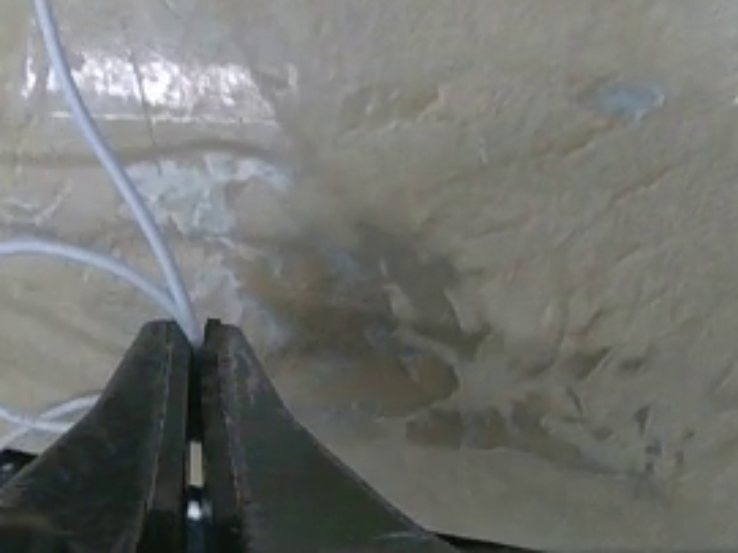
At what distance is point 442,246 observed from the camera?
0.517ft

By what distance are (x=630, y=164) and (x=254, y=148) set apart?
0.172ft

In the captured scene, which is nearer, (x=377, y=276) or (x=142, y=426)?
(x=142, y=426)

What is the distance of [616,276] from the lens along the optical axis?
155mm

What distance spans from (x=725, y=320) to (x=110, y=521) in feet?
0.33

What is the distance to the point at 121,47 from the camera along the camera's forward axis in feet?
0.51

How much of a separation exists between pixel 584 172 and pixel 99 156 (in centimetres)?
7.2

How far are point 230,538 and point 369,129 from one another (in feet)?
0.28

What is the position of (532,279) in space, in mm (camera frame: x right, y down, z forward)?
(23, 0, 157)

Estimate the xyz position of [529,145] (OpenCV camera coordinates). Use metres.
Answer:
(0.021, -0.018, 0.150)

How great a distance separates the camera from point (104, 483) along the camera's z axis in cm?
8.7

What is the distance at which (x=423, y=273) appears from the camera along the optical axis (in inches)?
6.29

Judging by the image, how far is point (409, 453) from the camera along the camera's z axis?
0.17 metres

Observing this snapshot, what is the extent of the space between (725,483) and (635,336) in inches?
1.00

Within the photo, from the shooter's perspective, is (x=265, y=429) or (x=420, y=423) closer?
(x=265, y=429)

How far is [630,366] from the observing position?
0.16 meters

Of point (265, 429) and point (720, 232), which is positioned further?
point (720, 232)

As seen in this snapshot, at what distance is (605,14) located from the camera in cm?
14.2

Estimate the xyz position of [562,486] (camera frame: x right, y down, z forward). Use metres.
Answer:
(0.028, 0.031, 0.167)

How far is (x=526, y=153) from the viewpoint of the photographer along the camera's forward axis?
5.93 inches

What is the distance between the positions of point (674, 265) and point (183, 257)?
0.234 feet
